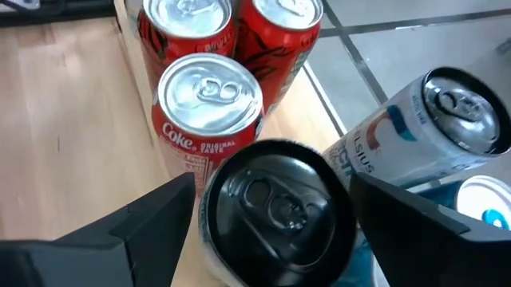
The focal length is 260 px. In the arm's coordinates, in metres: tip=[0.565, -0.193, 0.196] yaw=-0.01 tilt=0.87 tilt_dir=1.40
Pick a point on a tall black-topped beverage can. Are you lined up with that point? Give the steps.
Tall black-topped beverage can: pixel (278, 208)
Spot straight below the gripper: (278, 185)
Gap right in the image ≈ -0.005 m
Gap up in the image ≈ -0.013 m
Image right, in the arm's axes = (cos(yaw), sin(yaw)) = (cos(-0.01), sin(-0.01)) = (1.000, -0.010)
Image up, in the arm's axes = (-sin(yaw), cos(yaw)) = (0.010, 1.000)
Move = gap right * image right + gap up * image up = -0.005 * (1.000, -0.010) + (-0.013) * (0.010, 1.000) = (-0.005, -0.013) m
Target = tip + move = (0.565, -0.193) + (-0.005, -0.013) = (0.560, -0.206) m
Distance to move = sqrt((-0.005)^2 + (-0.013)^2) = 0.014 m
Lined up (within 0.02 m)? 0.014 < 0.02, so yes
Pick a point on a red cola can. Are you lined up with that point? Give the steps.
Red cola can: pixel (209, 112)
Spot straight below the gripper: (278, 185)
Gap right in the image ≈ -0.032 m
Gap up in the image ≈ 0.042 m
Image right, in the arm's axes = (cos(yaw), sin(yaw)) = (cos(-0.01), sin(-0.01)) = (1.000, -0.010)
Image up, in the arm's axes = (-sin(yaw), cos(yaw)) = (0.010, 1.000)
Move = gap right * image right + gap up * image up = -0.032 * (1.000, -0.010) + 0.042 * (0.010, 1.000) = (-0.032, 0.042) m
Target = tip + move = (0.565, -0.193) + (-0.032, 0.042) = (0.533, -0.151) m
Distance to move = sqrt((-0.032)^2 + 0.042^2) = 0.053 m
Lined up (within 0.02 m)? 0.053 >= 0.02, so no
